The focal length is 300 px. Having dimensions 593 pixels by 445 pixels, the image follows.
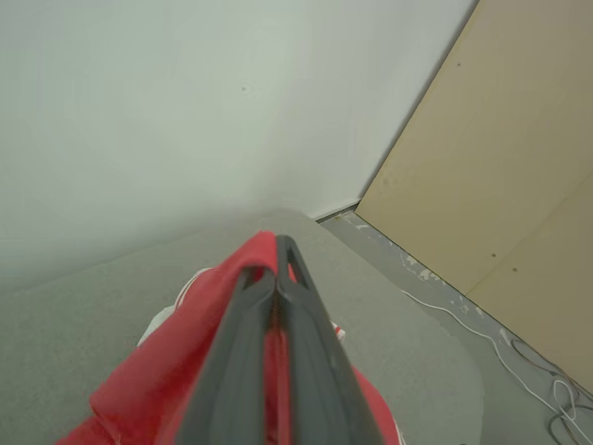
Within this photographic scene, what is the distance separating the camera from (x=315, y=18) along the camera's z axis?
0.608 metres

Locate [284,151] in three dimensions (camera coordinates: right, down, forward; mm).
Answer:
(-32, -186, 794)

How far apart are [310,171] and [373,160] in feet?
1.451

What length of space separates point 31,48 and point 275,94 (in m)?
0.437

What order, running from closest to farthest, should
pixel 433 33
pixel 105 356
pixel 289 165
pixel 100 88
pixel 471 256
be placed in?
pixel 105 356, pixel 100 88, pixel 289 165, pixel 433 33, pixel 471 256

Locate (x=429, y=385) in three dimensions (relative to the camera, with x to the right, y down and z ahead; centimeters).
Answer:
(19.0, 23.4, 43.4)

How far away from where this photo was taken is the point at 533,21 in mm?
909

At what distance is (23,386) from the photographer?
236 millimetres

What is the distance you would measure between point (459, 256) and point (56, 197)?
1296mm

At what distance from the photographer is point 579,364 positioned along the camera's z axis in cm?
106.2

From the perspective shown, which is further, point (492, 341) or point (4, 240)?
point (492, 341)

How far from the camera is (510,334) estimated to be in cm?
118.8

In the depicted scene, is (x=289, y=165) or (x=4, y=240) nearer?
(x=4, y=240)

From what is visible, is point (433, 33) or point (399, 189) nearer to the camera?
point (433, 33)

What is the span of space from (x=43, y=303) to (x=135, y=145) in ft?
0.900

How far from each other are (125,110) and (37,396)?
1.250ft

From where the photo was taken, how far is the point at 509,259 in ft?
3.679

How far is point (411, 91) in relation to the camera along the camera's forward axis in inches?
45.93

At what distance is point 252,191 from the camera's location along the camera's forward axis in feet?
2.603

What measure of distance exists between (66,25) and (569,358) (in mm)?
1599

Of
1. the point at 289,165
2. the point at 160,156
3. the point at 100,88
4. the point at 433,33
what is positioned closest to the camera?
the point at 100,88

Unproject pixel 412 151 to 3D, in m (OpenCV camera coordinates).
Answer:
(0.449, -0.275, 1.235)

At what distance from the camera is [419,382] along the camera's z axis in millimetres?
430
